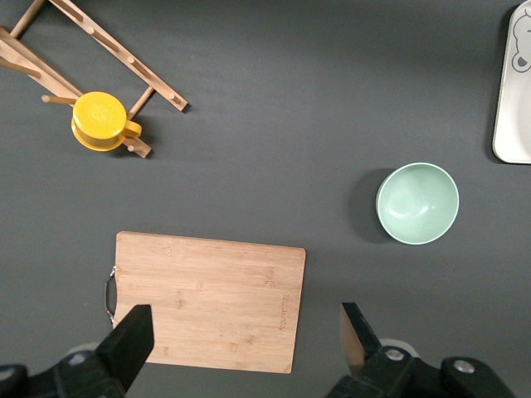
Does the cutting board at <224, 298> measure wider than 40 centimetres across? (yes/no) no
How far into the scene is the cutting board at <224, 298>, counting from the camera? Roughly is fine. 57 centimetres
